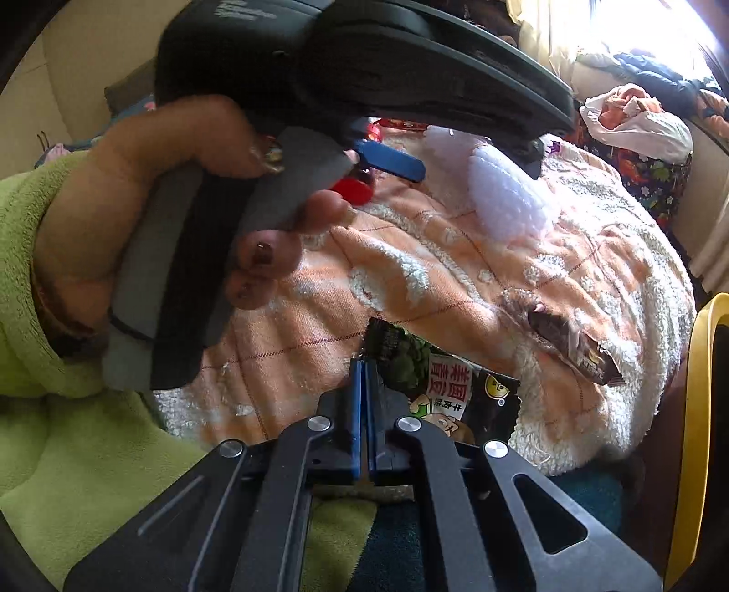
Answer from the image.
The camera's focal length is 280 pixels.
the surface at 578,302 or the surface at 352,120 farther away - the surface at 578,302
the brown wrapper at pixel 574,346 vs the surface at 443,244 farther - the surface at 443,244
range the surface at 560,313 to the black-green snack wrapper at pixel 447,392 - 7.7 centimetres
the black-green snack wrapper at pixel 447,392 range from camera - 11.2 centimetres
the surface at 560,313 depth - 12.2 centimetres
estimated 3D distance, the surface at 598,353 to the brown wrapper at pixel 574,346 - 1.8 centimetres
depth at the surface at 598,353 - 10.5 centimetres
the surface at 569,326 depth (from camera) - 11.4 centimetres
